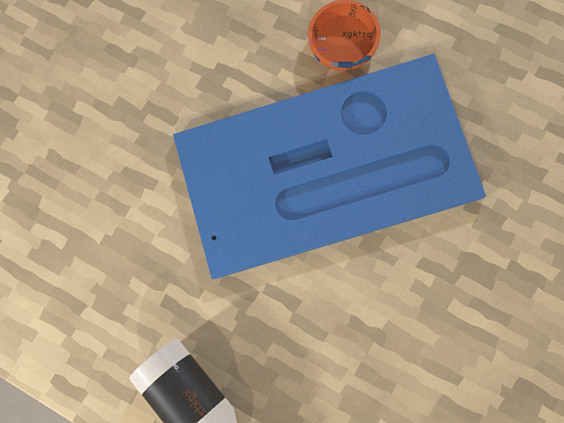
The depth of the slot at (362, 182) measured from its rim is 0.005 meters.
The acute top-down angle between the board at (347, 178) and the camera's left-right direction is 16 degrees.
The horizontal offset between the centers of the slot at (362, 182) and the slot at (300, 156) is 0.052 meters.
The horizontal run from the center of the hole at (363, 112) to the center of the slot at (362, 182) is 0.056 meters.
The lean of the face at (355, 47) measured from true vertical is 90 degrees.
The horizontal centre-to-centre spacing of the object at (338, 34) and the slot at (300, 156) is 0.105 meters.
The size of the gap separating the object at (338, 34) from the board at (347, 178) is 0.007 meters.
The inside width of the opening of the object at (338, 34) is 0.052 meters.
